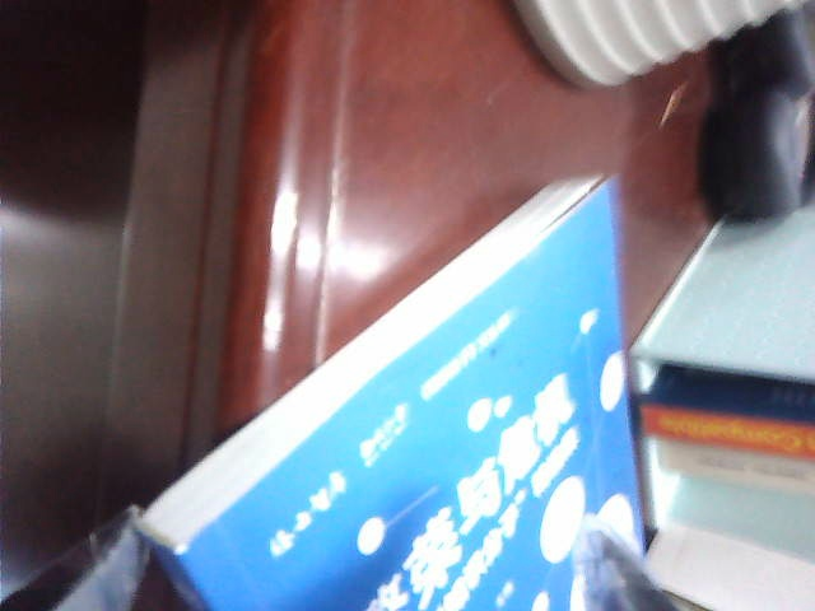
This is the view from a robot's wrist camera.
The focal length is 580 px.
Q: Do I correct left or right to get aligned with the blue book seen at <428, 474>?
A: It's right for the blue book seen at <428, 474>.
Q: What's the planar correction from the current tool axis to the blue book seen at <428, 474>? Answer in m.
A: Go 0.011 meters right and 0.023 meters down.
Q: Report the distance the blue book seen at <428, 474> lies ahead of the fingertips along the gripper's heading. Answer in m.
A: Around 0.037 meters forward.
